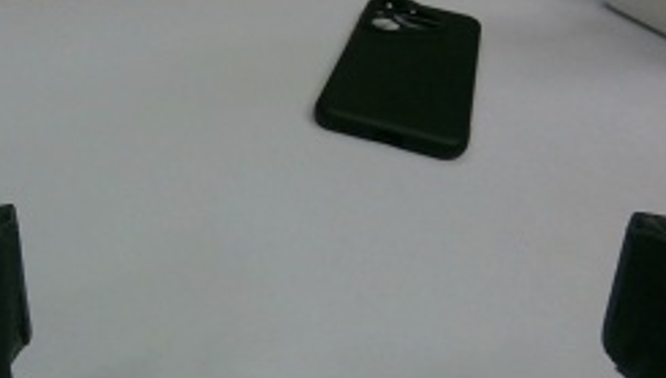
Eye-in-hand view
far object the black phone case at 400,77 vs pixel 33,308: The black phone case at 400,77
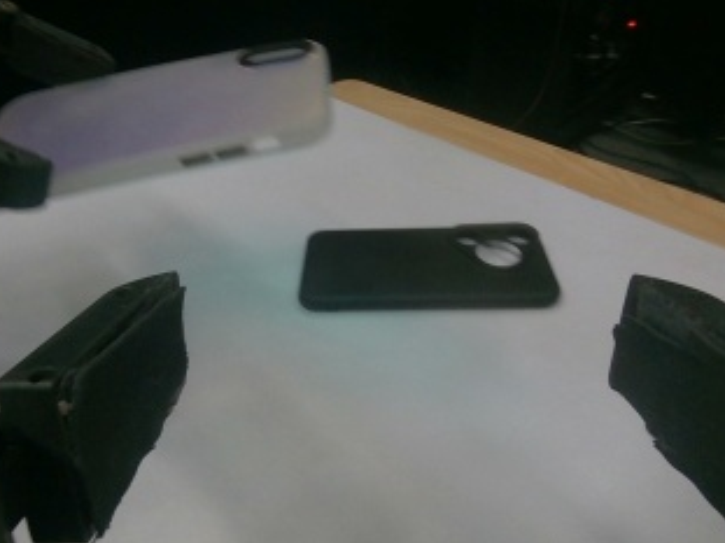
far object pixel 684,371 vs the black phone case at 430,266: The black phone case at 430,266
